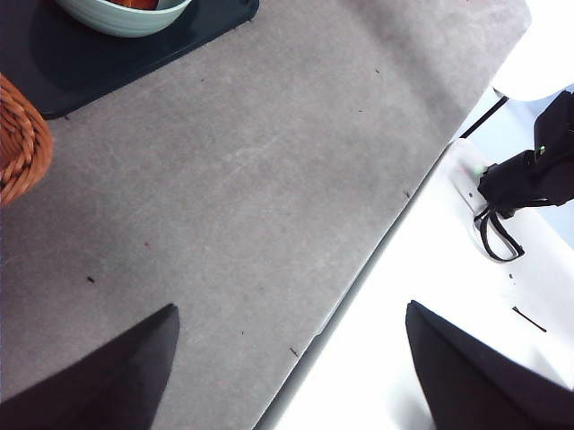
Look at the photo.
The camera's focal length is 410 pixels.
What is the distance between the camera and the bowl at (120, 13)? 285 millimetres, roughly.
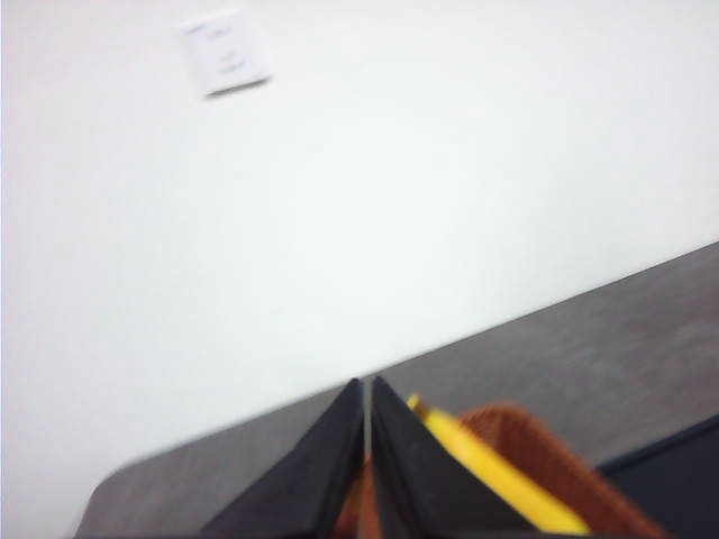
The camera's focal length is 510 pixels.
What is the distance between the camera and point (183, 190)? 680 millimetres, roughly.
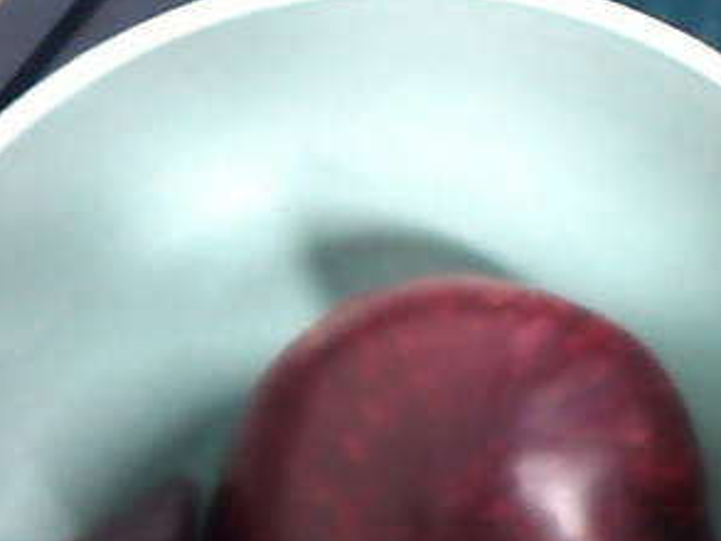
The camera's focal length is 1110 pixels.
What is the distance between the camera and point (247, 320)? 164 millimetres, roughly.
